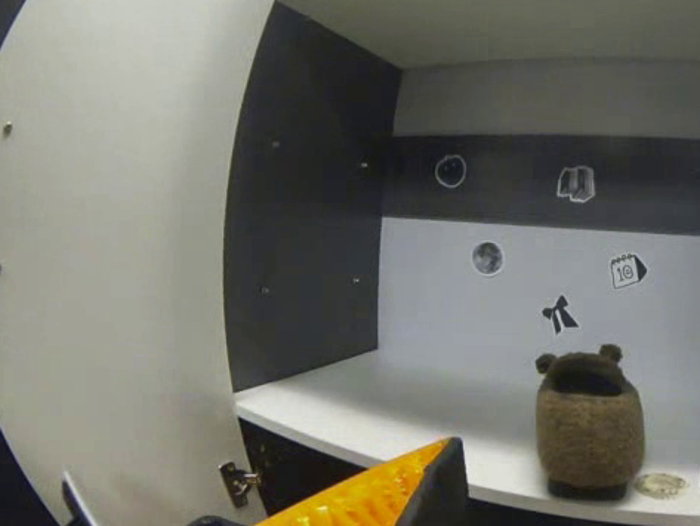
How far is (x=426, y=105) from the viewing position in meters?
0.64

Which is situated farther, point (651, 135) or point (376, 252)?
point (376, 252)

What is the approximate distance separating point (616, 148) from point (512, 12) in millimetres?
225

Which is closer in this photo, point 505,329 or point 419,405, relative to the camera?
point 419,405

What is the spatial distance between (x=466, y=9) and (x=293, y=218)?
311mm

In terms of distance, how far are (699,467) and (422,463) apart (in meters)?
0.27

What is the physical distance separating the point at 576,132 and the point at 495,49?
16.3 cm

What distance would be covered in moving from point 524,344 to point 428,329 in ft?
0.45

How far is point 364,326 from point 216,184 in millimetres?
331

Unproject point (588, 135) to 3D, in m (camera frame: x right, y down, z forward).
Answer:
(0.277, -0.179, 0.499)

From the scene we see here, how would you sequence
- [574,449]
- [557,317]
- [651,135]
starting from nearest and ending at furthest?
[574,449], [651,135], [557,317]

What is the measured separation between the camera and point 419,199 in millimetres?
644

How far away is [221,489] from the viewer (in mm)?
412

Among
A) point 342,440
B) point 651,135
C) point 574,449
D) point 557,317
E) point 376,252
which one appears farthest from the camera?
point 376,252

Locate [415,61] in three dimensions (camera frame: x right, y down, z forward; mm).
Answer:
(67, -315, 613)

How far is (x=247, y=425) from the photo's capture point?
1.494 feet

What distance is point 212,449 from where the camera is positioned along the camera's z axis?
0.41 meters

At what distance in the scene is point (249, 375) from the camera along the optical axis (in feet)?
1.59

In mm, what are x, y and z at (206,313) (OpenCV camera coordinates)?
(-138, 50, 423)

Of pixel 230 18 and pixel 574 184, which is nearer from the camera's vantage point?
pixel 230 18

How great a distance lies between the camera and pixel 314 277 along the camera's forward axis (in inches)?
22.65

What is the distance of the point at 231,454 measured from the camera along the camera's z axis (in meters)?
0.43

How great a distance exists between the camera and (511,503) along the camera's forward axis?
0.870ft
